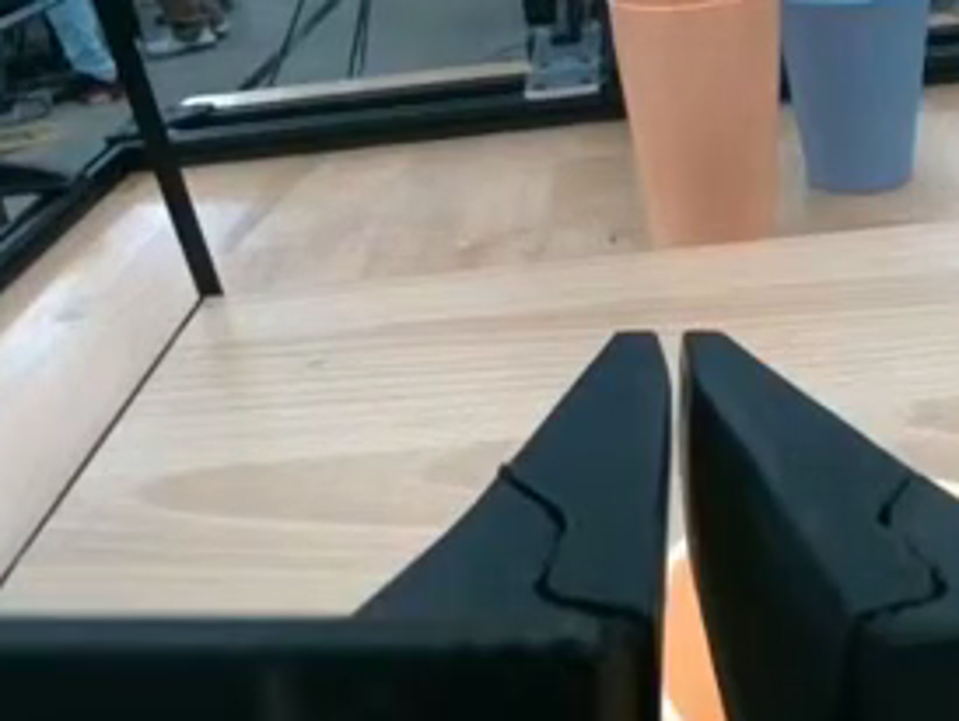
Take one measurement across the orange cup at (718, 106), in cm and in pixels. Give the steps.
Real size ≈ 6.8 cm
Endpoints: (628, 106), (778, 106)
Size in pixels = 778 − 628 = 150 px
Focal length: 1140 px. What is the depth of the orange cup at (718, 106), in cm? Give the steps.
Depth = focal length × real size / size in pixels = 1140 × 6.8 / 150 = 51.7 cm
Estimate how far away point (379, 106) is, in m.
0.822
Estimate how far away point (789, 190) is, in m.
0.601
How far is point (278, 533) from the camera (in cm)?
31.0
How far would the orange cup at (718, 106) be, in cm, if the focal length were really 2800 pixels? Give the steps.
Depth = focal length × real size / size in pixels = 2800 × 6.8 / 150 = 126.9 cm
